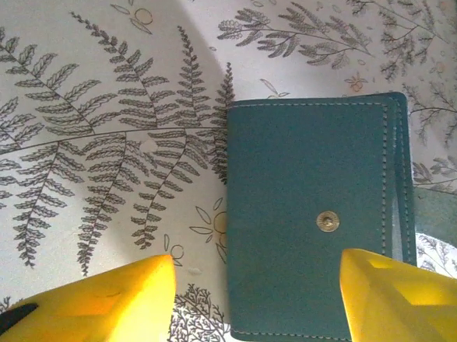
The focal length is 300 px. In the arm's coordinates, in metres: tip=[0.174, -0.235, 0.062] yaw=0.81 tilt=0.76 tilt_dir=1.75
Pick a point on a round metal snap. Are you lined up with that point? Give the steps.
Round metal snap: at (327, 221)
Where the gripper would land if it went straight down: (204, 245)
Error right in the image ≈ 0.040 m
Error up in the image ≈ 0.012 m
Image right, in the arm's axes = (cos(yaw), sin(yaw)) = (cos(0.81), sin(0.81)) = (0.689, 0.724)
Image up, in the arm's axes = (-sin(yaw), cos(yaw)) = (-0.724, 0.689)
Move = error right × image right + error up × image up = 0.040 × (0.689, 0.724) + 0.012 × (-0.724, 0.689) = (0.019, 0.037) m
Target = tip + move = (0.174, -0.235) + (0.019, 0.037) = (0.193, -0.198) m
Length of the move = √(0.019² + 0.037²) = 0.042 m
Lined up (within 0.02 m)? 0.042 ≥ 0.02, so no
